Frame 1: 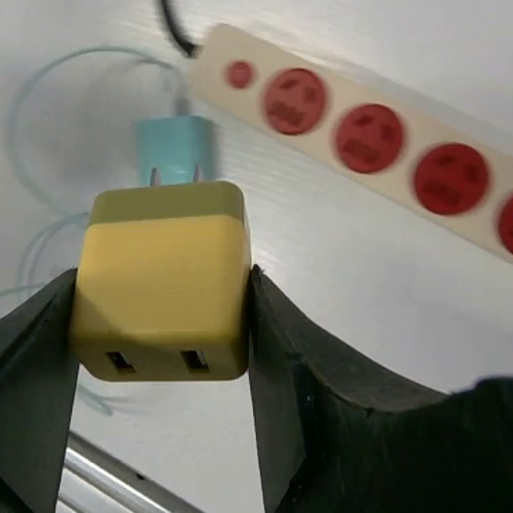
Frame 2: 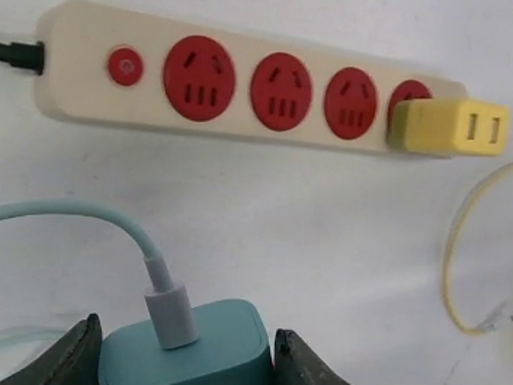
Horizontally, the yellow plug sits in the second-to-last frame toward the left.
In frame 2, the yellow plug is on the right.
